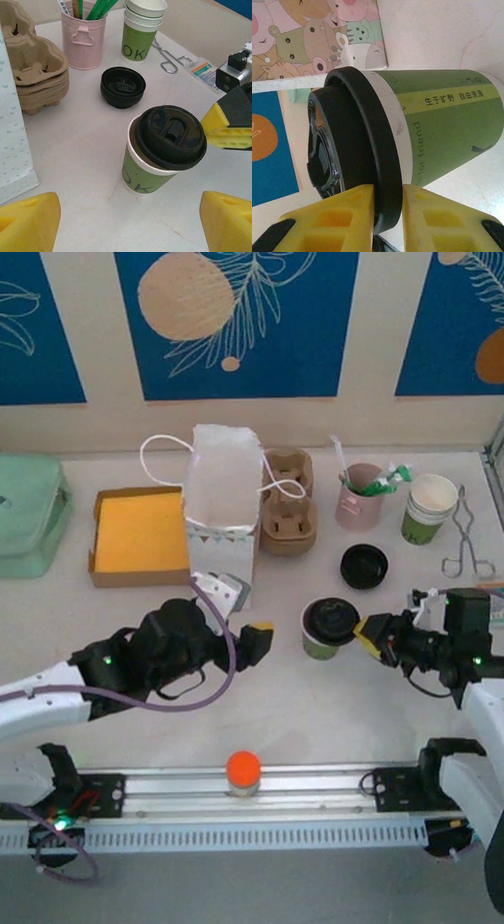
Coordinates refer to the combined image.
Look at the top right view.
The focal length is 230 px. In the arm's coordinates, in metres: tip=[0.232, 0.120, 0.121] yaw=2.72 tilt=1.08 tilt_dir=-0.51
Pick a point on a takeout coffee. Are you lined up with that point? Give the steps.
Takeout coffee: pixel (443, 126)
Spot straight below the gripper: (427, 180)
Gap right in the picture ≈ -0.010 m, ignoring height (the point only appears right of the landing spot because of the viewpoint)
Gap up in the picture ≈ 0.020 m
Picture right, in the arm's axes = (cos(yaw), sin(yaw)) = (cos(2.72), sin(2.72)) = (-0.912, 0.409)
Picture up, in the arm's axes = (-sin(yaw), cos(yaw)) = (-0.409, -0.912)
Move = gap right × picture right + gap up × picture up = -0.010 × (-0.912, 0.409) + 0.020 × (-0.409, -0.912) = (0.001, -0.022) m
New position = tip + move = (0.232, 0.120) + (0.001, -0.022) = (0.233, 0.098) m
Distance to move = √(0.001² + (-0.022)²) = 0.022 m
Lined up (within 0.02 m)? 0.022 ≥ 0.02, so no
